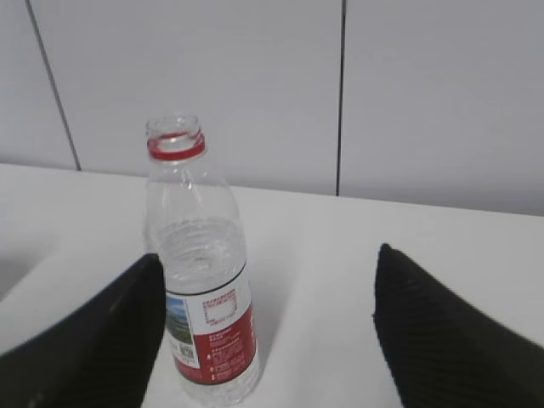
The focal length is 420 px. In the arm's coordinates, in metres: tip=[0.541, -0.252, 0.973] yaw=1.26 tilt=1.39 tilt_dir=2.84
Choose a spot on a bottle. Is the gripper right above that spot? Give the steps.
Bottle: at (205, 280)
Going straight down, the gripper lands: below the picture
Error right in the picture: about -0.038 m
Error up in the picture: about 0.092 m
Picture right, in the arm's axes = (cos(yaw), sin(yaw)) = (cos(1.26), sin(1.26)) = (0.306, 0.952)
Picture up, in the arm's axes = (-sin(yaw), cos(yaw)) = (-0.952, 0.306)
Move = error right * picture right + error up * picture up = -0.038 * (0.306, 0.952) + 0.092 * (-0.952, 0.306) = (-0.099, -0.008) m
Goal = tip + move = (0.541, -0.252) + (-0.099, -0.008) = (0.442, -0.260) m
Length of the move = sqrt((-0.099)^2 + (-0.008)^2) = 0.099 m
Lined up (within 0.02 m)? 0.099 >= 0.02, so no
